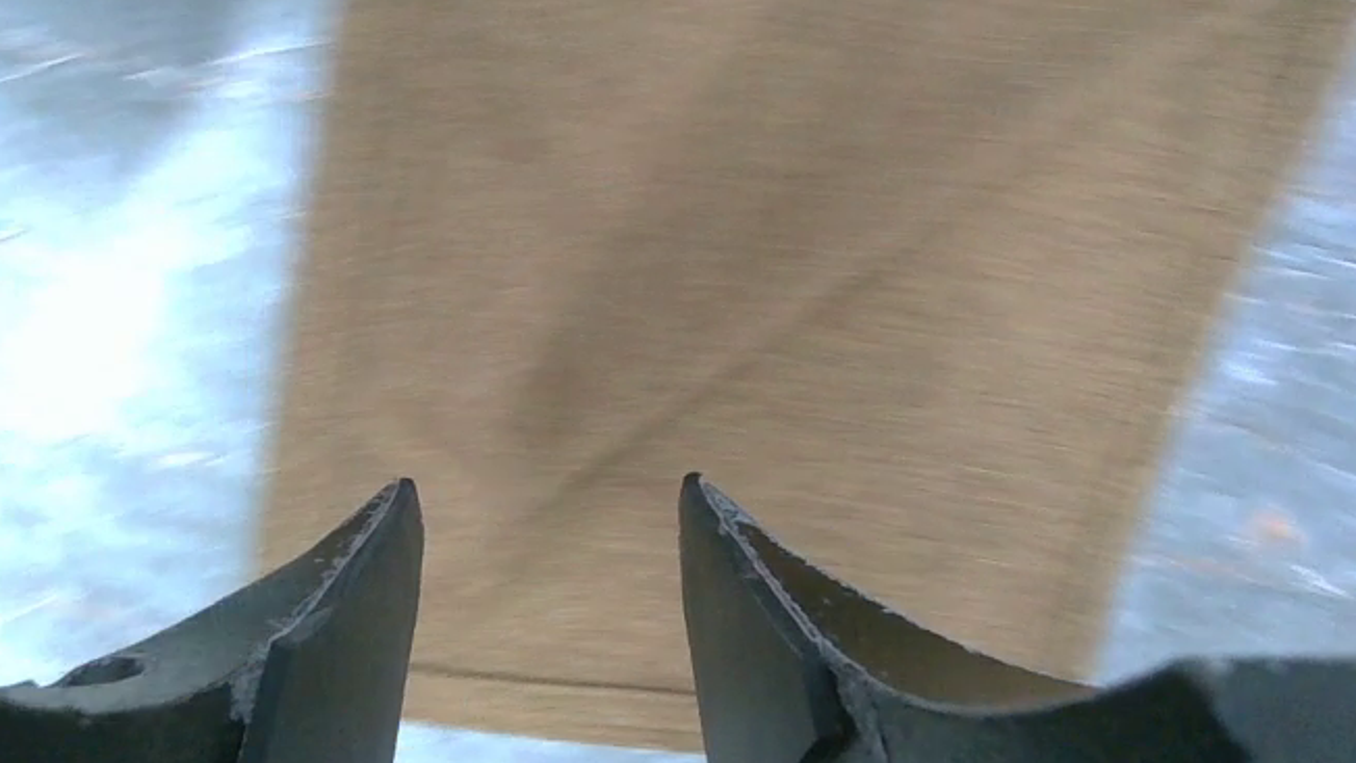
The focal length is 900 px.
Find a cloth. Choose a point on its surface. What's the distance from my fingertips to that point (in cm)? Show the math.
Where the fingertips would meet: pixel (549, 501), depth ≈ 15.0 cm
Cloth: pixel (805, 173), depth ≈ 22.2 cm
Forward = object depth − fingertip depth = 22.2 − 15.0 = 7.2 cm
Right of the fingertips ≈ 6.3 cm
Down from the fingertips ≈ -7.3 cm
Straight-line distance = √(forward² + right² + down²) = √(7.2² + 6.3² + (-7.3)²) = 12.0 cm
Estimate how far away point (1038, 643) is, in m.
0.264
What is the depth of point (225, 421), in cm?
22.0
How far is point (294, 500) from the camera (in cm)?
22.6
